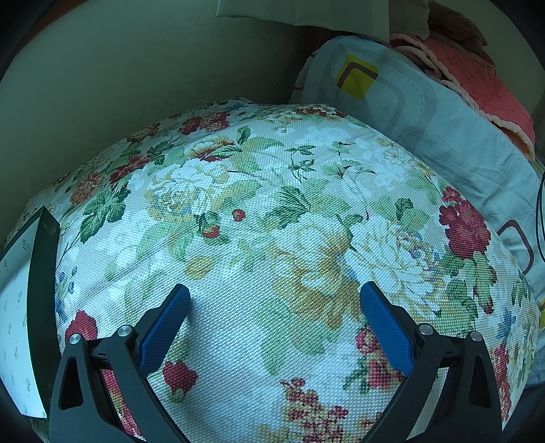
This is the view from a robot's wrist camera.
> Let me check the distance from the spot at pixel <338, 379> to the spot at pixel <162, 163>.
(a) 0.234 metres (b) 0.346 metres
(a) 0.234 metres
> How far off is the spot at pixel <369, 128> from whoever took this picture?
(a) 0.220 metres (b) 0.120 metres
(a) 0.220 metres
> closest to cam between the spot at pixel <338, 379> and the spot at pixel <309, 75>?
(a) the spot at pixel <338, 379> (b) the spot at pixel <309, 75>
(a) the spot at pixel <338, 379>
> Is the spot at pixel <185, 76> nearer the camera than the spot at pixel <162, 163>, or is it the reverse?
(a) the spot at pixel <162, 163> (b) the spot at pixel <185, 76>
(a) the spot at pixel <162, 163>
